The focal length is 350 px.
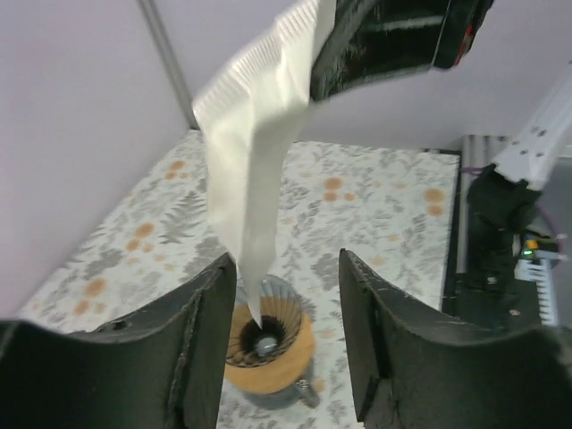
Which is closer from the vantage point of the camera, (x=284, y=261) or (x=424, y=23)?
(x=424, y=23)

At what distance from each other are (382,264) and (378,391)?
52.7 centimetres

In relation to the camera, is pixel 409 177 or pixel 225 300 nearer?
pixel 225 300

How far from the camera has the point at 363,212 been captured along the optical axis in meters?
0.680

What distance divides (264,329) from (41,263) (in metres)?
0.511

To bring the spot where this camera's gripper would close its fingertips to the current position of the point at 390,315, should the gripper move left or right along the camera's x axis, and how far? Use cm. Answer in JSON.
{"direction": "right", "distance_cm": 2.5}

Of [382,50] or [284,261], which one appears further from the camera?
[284,261]

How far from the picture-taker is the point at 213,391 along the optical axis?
104mm

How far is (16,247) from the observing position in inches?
24.71

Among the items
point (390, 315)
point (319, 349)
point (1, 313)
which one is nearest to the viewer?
point (390, 315)

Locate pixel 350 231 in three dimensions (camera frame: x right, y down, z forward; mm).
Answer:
(110, 30, 651)

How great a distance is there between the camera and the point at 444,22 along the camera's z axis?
169 mm

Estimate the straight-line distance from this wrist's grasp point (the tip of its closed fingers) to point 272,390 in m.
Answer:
0.294

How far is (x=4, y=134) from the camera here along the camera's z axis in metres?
0.587

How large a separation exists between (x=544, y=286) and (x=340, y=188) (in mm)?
388

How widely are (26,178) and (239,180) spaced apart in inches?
26.81

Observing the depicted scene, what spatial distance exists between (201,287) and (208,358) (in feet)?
0.065

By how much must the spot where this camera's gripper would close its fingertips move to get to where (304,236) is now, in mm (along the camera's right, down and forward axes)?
(26, 20, 512)

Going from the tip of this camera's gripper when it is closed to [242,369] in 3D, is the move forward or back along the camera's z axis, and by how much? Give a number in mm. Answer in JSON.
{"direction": "forward", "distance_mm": 220}

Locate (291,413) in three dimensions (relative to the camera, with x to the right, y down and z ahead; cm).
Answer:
(0.1, 26.0, 45.6)

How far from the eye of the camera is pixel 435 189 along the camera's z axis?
69.1cm

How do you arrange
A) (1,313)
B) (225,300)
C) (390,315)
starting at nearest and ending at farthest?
(390,315) < (225,300) < (1,313)

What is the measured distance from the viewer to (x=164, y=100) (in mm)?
917

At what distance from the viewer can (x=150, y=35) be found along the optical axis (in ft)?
2.760

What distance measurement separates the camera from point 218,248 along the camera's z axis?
26.56 inches

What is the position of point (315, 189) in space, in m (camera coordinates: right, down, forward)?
(0.050, -0.054, 0.745)

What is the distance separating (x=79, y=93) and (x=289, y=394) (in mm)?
684
